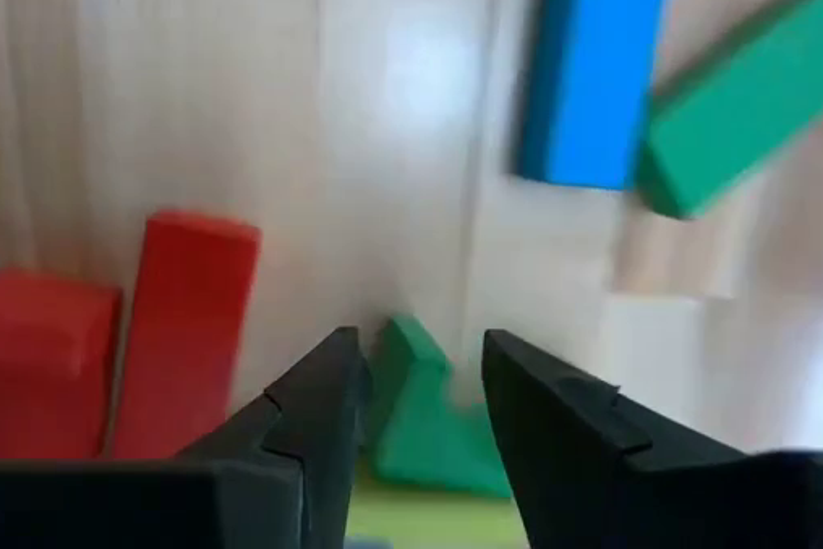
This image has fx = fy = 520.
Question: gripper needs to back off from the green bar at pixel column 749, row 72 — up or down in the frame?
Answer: down

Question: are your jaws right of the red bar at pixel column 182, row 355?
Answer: Yes

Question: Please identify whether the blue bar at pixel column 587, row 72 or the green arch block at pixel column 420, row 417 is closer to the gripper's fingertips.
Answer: green arch block

